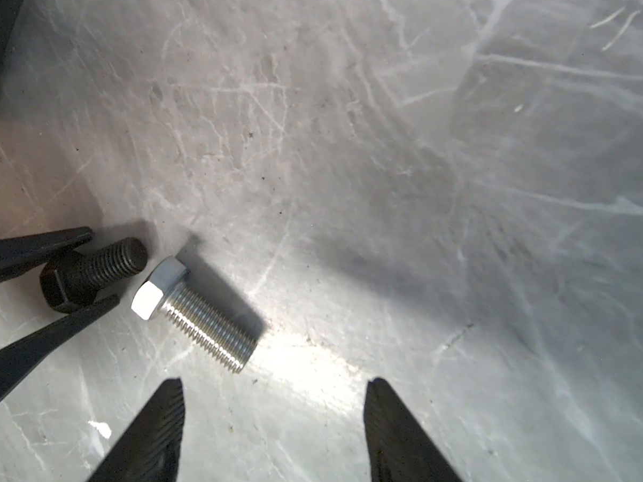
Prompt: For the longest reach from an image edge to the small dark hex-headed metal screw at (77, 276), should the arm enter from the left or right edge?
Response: right

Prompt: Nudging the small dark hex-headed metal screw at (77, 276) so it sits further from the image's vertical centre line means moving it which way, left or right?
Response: left

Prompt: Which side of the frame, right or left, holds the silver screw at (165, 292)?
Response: left

